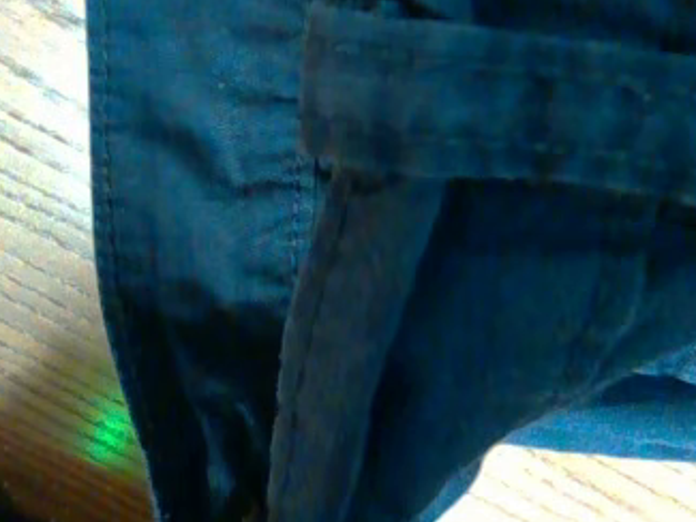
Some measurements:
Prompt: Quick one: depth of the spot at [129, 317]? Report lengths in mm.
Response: about 143 millimetres

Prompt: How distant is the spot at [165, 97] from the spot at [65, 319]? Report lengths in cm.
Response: about 5.9 centimetres

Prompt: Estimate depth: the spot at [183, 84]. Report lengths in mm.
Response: about 126 millimetres

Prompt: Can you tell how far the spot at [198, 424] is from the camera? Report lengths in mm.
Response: about 148 millimetres

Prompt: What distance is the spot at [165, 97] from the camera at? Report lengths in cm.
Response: about 12.7 centimetres

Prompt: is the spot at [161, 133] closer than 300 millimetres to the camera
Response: yes

